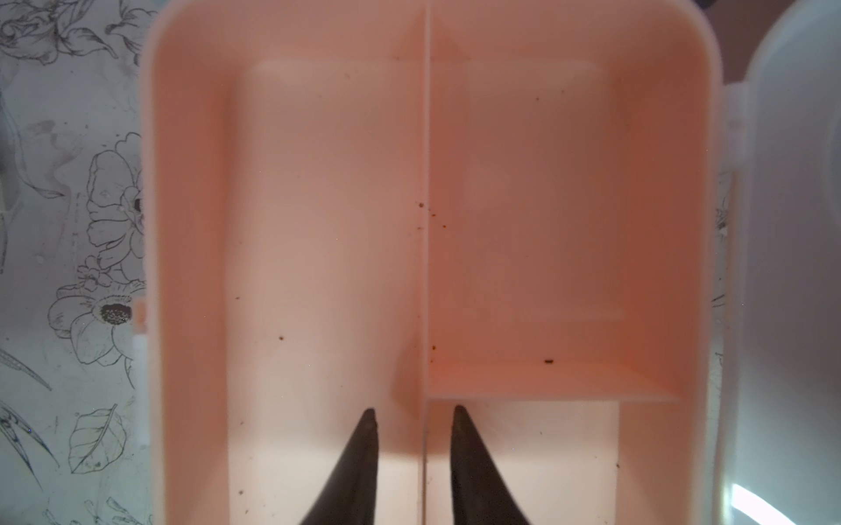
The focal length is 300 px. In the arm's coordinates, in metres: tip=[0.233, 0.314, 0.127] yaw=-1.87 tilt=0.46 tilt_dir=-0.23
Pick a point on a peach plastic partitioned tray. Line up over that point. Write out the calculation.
Peach plastic partitioned tray: at (430, 210)
Where the gripper would land: (415, 403)
Gap right in the picture ~ 0.005 m
Gap up in the picture ~ 0.066 m
Picture right, in the arm's axes = (cos(yaw), sin(yaw)) = (cos(-1.87), sin(-1.87)) = (-0.295, -0.956)
Picture up, in the arm's axes = (-sin(yaw), cos(yaw)) = (0.956, -0.295)
Move = gap right * picture right + gap up * picture up = 0.005 * (-0.295, -0.956) + 0.066 * (0.956, -0.295) = (0.062, -0.024) m
Goal = tip + move = (0.233, 0.314) + (0.062, -0.024) = (0.295, 0.290) m
Distance to move = sqrt(0.062**2 + (-0.024)**2) = 0.066 m
Lined up already (within 0.02 m)? 0.066 >= 0.02, so no
